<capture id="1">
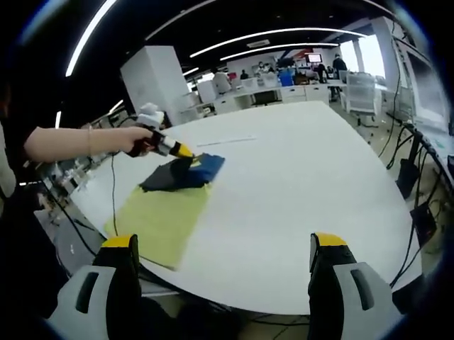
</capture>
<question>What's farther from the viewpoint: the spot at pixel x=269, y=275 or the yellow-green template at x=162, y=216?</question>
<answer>The yellow-green template at x=162, y=216.</answer>
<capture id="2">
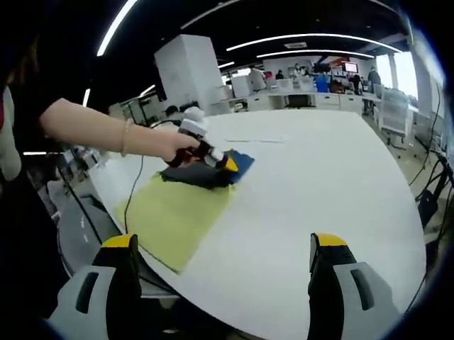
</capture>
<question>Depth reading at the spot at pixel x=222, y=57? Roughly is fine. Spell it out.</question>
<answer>Four hundred sixty-one centimetres.</answer>
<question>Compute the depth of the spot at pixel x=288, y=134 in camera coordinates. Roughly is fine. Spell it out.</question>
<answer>Sixty centimetres.</answer>
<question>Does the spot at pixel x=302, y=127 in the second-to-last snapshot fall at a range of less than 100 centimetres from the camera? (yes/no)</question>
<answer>Yes.</answer>
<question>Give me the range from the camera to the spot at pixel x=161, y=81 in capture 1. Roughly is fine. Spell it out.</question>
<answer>Two hundred fifty-four centimetres.</answer>
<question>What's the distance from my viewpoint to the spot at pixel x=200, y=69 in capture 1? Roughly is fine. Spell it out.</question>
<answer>Five hundred forty-three centimetres.</answer>
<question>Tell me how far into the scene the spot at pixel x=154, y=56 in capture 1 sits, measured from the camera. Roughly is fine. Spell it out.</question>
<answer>Two hundred twenty-six centimetres.</answer>
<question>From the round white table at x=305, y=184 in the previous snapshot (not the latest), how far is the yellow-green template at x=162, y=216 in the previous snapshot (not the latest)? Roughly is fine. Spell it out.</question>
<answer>Thirty-seven centimetres.</answer>
